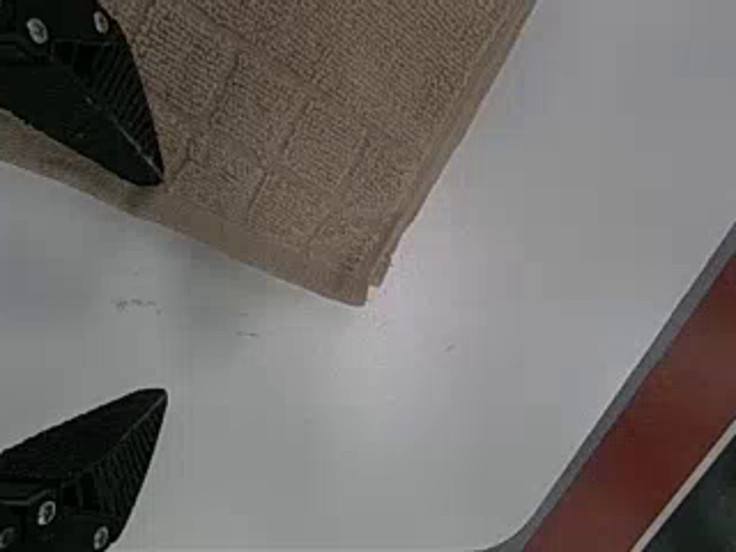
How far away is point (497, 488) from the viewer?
35.0 cm

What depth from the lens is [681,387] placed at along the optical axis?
199.6cm

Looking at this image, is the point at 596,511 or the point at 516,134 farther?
the point at 596,511

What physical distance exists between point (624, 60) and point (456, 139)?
98mm

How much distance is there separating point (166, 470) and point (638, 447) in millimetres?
2277

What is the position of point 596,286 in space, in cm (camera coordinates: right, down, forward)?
(13.5, 0.6, 29.8)

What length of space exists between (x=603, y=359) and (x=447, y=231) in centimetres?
16.8

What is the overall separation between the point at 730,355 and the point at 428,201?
233.2 centimetres

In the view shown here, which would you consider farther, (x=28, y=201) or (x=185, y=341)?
(x=185, y=341)

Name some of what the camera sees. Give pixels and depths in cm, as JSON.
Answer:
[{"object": "towel", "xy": [300, 139], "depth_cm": 18.7}]

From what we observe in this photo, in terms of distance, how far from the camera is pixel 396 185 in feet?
0.684

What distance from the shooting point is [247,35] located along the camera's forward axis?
0.547 ft

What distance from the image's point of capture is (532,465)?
0.355m

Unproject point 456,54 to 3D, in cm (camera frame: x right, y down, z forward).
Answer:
(3.4, -8.6, 19.3)

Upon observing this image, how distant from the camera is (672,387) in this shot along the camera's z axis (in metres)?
1.972

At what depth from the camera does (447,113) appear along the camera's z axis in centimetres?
20.3

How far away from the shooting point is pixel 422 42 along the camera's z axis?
0.188 m

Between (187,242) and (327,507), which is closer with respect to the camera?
(187,242)
